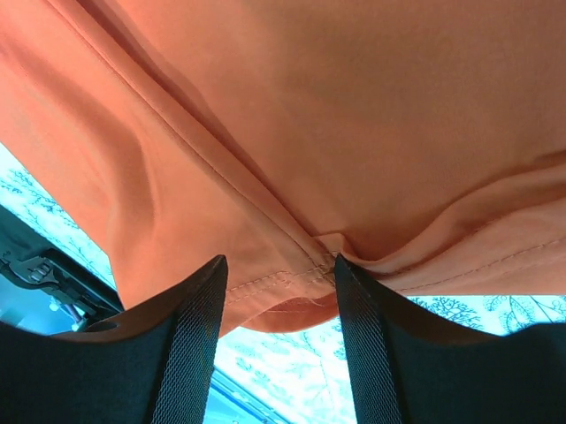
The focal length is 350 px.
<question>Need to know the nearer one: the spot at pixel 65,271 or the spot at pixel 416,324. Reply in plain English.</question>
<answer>The spot at pixel 416,324.</answer>
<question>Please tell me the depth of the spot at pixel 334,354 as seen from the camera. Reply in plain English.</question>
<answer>That's 22.8cm.</answer>
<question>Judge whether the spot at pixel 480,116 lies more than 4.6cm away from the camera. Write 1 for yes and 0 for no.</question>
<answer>1</answer>
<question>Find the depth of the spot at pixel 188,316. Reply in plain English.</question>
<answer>That's 8.9cm.</answer>
